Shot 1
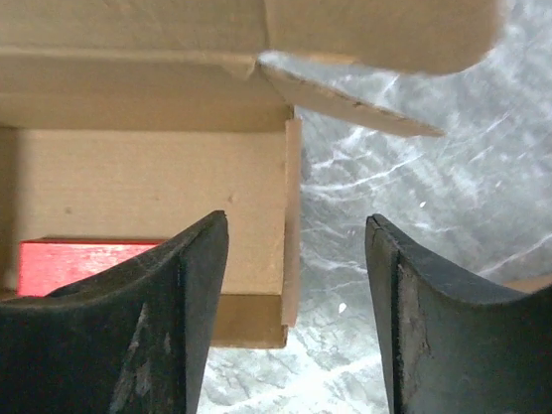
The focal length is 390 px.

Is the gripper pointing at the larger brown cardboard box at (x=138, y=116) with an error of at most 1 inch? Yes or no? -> no
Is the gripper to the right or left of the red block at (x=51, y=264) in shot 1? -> right
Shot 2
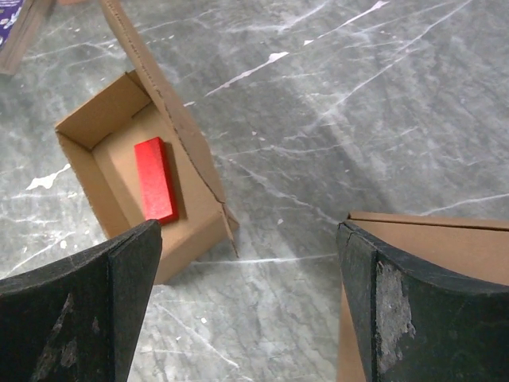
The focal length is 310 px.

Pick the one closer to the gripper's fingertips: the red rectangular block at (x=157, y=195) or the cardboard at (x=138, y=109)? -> the red rectangular block
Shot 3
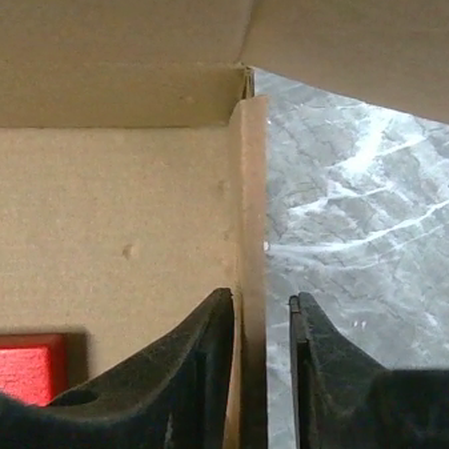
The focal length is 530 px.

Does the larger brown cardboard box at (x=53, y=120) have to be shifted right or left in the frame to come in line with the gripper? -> right
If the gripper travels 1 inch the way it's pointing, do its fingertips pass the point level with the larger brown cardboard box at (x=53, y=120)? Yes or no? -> no
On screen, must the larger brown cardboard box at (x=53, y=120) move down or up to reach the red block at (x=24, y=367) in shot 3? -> down
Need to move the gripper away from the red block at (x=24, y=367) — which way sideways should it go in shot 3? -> right
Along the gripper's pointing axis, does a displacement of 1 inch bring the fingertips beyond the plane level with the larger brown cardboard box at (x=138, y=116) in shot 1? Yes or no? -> no
